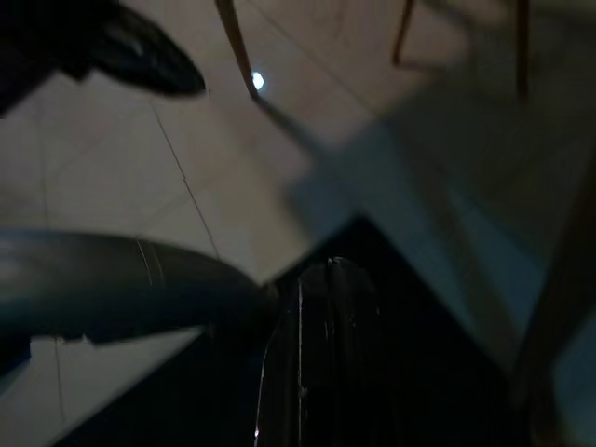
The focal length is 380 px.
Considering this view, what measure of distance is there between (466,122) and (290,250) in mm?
514

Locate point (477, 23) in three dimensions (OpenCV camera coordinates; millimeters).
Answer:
(457, -494, 956)

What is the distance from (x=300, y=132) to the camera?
1064 millimetres

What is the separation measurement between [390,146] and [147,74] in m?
0.80

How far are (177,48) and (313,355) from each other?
17.7 cm

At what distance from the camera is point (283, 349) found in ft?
0.24

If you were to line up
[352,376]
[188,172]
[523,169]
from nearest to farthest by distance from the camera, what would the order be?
[352,376]
[523,169]
[188,172]

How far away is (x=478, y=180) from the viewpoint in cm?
84.5

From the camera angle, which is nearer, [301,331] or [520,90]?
[301,331]

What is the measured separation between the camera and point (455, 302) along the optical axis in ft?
2.41

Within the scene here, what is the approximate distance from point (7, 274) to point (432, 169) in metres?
0.80

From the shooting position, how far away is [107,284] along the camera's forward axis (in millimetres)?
381

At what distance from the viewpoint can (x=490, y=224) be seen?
80.7 centimetres

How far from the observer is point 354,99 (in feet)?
3.36

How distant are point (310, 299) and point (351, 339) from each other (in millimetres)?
14

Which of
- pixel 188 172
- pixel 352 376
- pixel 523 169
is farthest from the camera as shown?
pixel 188 172

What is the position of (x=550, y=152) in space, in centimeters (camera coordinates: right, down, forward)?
(55.3, -14.1, 81.8)

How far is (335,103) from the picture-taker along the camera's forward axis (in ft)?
3.44

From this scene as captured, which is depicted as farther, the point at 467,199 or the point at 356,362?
the point at 467,199

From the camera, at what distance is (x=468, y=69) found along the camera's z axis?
91.5 cm

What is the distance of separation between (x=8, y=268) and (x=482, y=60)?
100.6 centimetres

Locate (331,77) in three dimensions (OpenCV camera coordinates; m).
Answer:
(0.097, -0.407, 1.098)

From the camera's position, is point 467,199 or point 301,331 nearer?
point 301,331
